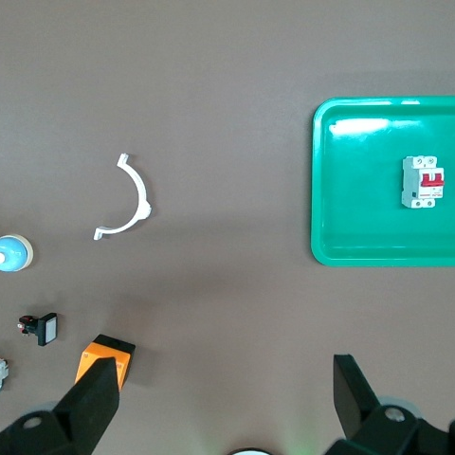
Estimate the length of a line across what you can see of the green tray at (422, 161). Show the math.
True size ~ 26.2 cm
Endpoints: (422, 97), (422, 265)
Size in the image = 265 - 97 = 168 px
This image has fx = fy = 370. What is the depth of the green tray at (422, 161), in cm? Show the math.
Depth = focal length * true size / size in the image = 370 * 26.2 / 168 = 57.7 cm
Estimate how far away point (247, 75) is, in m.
0.573
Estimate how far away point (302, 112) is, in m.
0.581
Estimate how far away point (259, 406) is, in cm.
67.7
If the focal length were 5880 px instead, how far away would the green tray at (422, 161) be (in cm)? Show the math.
Depth = focal length * true size / size in the image = 5880 * 26.2 / 168 = 917.0 cm
